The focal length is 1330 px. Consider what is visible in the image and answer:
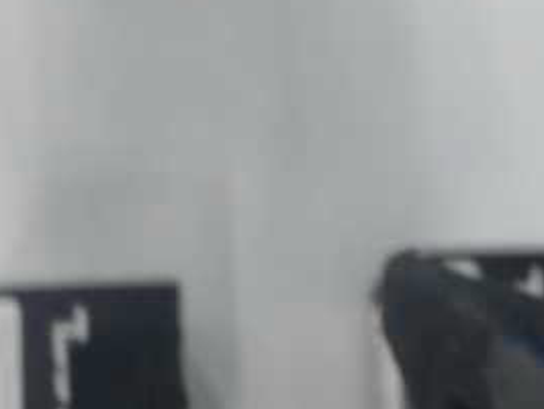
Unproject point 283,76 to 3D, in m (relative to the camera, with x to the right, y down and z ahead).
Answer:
(0.003, -0.034, 0.358)

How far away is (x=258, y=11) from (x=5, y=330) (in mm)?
124

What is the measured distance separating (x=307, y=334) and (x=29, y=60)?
10.2cm

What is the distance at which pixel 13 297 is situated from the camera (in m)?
0.282

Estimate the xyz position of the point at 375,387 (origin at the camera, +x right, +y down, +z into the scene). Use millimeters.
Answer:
(26, 47, 344)

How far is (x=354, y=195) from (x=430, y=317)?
214mm

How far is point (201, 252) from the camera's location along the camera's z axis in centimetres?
34.5

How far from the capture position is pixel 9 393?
278 millimetres

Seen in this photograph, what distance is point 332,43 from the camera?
1.187ft

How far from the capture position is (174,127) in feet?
1.148

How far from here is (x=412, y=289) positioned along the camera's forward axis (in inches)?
5.86

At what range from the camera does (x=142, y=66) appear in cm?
35.2

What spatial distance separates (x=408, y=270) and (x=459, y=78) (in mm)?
222

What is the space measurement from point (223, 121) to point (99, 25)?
42 millimetres

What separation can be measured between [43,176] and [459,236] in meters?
0.111

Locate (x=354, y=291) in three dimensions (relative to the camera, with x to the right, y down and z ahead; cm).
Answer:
(2.1, 2.3, 35.0)

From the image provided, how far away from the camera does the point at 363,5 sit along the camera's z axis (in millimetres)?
366

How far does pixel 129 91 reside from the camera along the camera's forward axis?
35.0 cm
